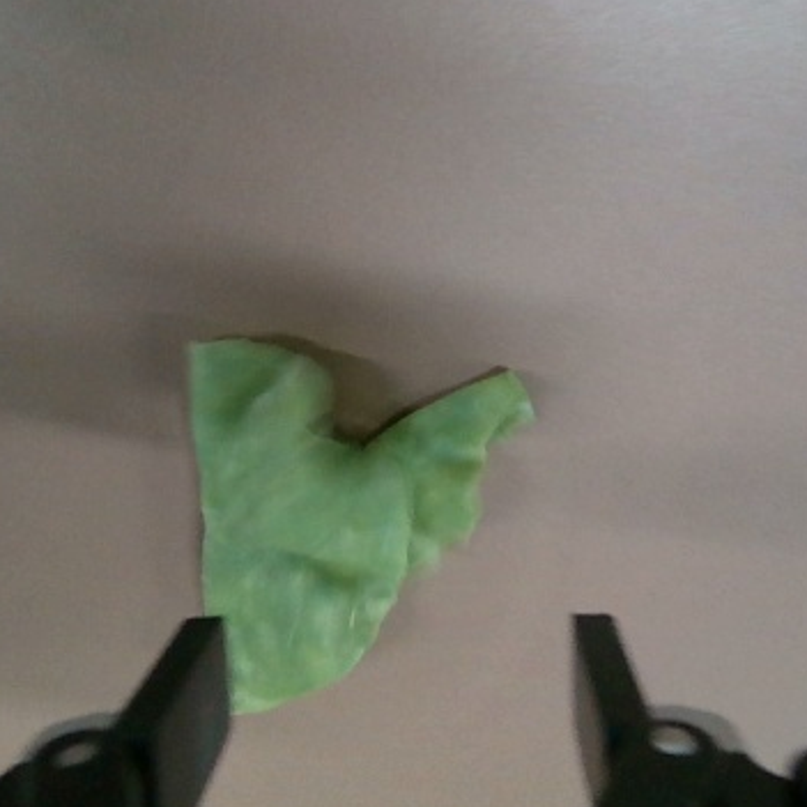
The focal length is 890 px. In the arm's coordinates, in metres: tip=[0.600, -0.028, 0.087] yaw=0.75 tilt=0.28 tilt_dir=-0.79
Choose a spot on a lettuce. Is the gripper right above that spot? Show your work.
Lettuce: pixel (320, 518)
Spot straight below the gripper: (411, 437)
Offset right in the image ≈ -0.025 m
Offset up in the image ≈ -0.021 m
Image right, in the arm's axes = (cos(yaw), sin(yaw)) = (cos(0.75), sin(0.75)) = (0.732, 0.682)
Image up, in the arm's axes = (-sin(yaw), cos(yaw)) = (-0.682, 0.732)
Move = offset right · image right + offset up · image up = -0.025 · (0.732, 0.682) + (-0.021) · (-0.682, 0.732) = (-0.004, -0.032) m
New position = tip + move = (0.600, -0.028) + (-0.004, -0.032) = (0.596, -0.060) m
Distance to move = √((-0.004)² + (-0.032)²) = 0.032 m
Lined up (within 0.02 m)? 0.032 ≥ 0.02, so no
